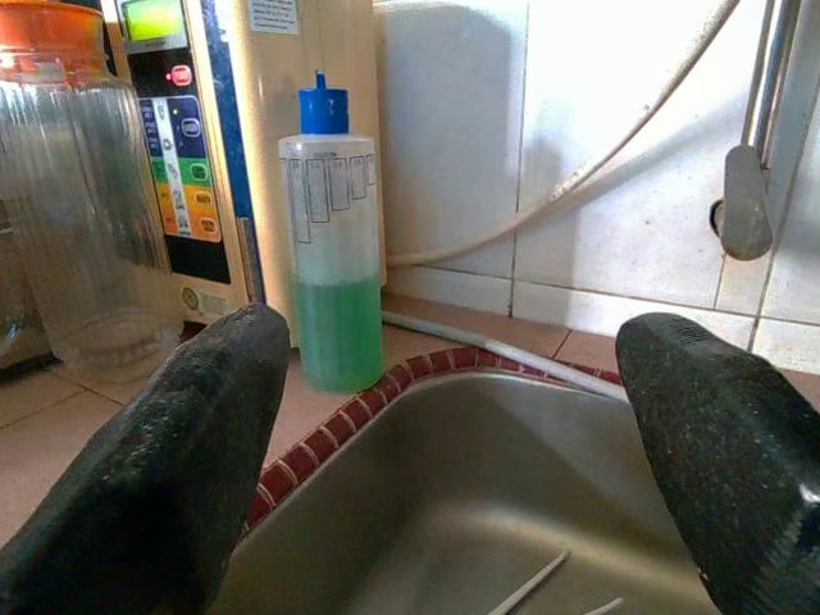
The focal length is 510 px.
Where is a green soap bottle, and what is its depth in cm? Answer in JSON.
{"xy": [336, 244], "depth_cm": 32.3}
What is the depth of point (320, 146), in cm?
30.5
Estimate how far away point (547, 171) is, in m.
0.425
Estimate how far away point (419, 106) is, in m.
0.464
